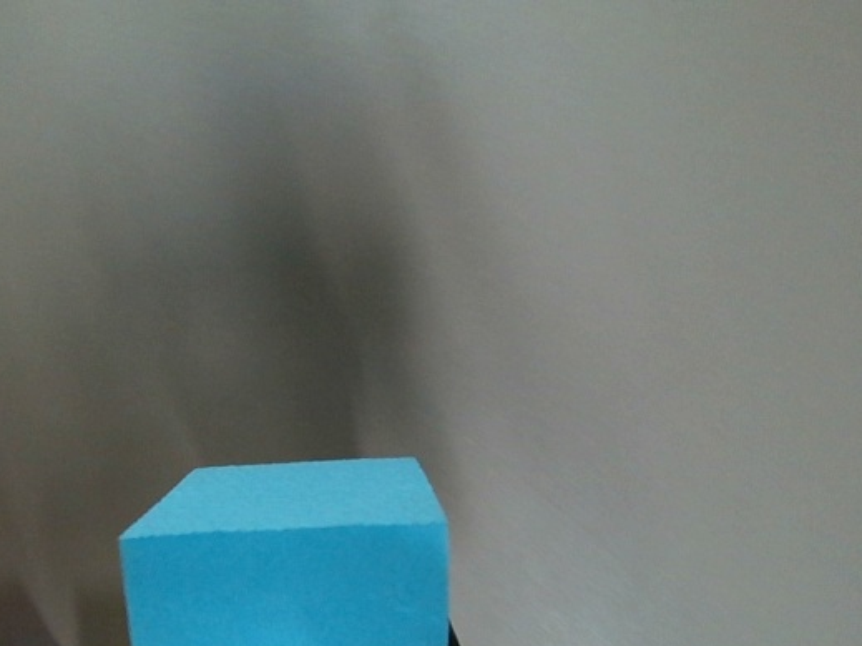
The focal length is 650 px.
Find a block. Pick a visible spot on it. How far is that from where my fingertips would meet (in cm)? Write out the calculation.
Where the fingertips would meet: pixel (307, 635), depth ≈ 16.4 cm
Block: pixel (288, 585), depth ≈ 11.6 cm
Ahead = object depth - fingertip depth = 11.6 - 16.4 = -4.8 cm
Right of the fingertips ≈ 0.0 cm
Down from the fingertips ≈ -2.6 cm
Distance = √(ahead² + right² + down²) = √((-4.8)² + 0.0² + (-2.6)²) = 5.5 cm
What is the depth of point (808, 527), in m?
0.238
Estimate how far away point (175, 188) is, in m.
0.280
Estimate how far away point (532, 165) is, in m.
0.261
